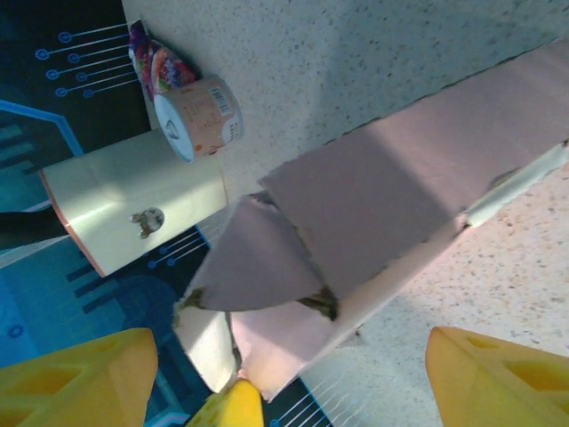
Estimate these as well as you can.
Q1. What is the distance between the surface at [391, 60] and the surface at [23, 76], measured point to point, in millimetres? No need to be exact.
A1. Approx. 591mm

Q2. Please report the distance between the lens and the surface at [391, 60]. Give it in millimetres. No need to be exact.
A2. Approx. 184mm

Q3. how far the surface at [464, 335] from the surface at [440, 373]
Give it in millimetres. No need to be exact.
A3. Approx. 12mm

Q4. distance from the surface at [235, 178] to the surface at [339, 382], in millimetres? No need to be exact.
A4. Approx. 338mm

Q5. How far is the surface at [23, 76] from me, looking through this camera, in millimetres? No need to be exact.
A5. Approx. 531mm

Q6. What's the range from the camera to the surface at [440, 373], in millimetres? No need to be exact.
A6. Approx. 86mm

